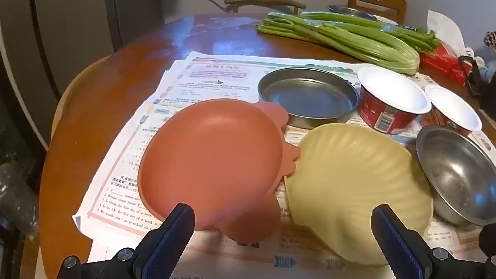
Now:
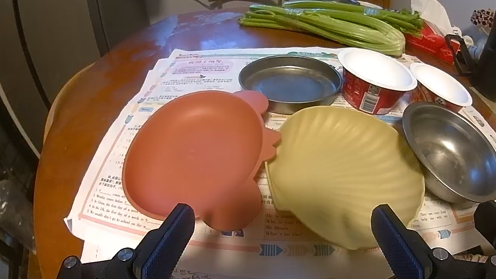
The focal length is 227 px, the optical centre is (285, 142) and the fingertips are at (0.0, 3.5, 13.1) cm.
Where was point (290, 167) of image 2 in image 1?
[307, 182]
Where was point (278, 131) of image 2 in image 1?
[297, 146]
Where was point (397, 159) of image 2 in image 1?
[408, 181]
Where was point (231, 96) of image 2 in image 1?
[252, 106]
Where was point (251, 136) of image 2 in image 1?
[271, 149]
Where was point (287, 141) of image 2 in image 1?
[305, 156]
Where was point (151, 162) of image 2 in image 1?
[167, 166]
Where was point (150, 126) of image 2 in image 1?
[168, 129]
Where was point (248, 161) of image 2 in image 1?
[268, 174]
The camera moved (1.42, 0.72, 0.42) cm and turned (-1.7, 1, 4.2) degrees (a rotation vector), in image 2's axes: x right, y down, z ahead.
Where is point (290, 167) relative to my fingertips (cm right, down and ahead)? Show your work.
Same point in image 1: (307, 182)
Lens distortion: small
Corrected for the turn = (307, 182) rotated by (1.7, -1, -4.2) degrees = (306, 173)
Parallax in x = 306 − 290 = 16 px
Pixels from centre = 306 − 285 = 21 px
Depth = (focal length × move right − pixels from centre × move ahead) / parallax = (227 × 1.42 − 21 × 0.42) / 16 = (322.34 − 8.82) / 16 = 313.52 / 16 = 19.6 cm
Right of the camera = (x − centre x) × depth / focal length = (290 − 285) × 19.6 / 227 = 0.4 cm
Down from the camera = (y − centre y) × depth / focal length = (167 − 142) × 19.6 / 227 = 2.2 cm
Offset = (right, down, depth) − fingertips = (0.4, 2.2, 19.6) − (0.0, 3.5, 13.1) = (0.4, -1.3, 6.5) cm
If I closed now, would that point be between the fingertips? no
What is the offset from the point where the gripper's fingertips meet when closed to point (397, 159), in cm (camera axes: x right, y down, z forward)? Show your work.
Same point in image 1: (408, 181)
Lens distortion: too large to triangulate
Depth by eye ≈ 20.3 cm
Right of the camera ≈ 11.0 cm
Down from the camera ≈ 1.7 cm
Offset = (right, down, depth) − fingertips = (11.0, 1.7, 20.3) − (0.0, 3.5, 13.1) = (11.0, -1.8, 7.2) cm
If I closed now, would that point be between the fingertips? no
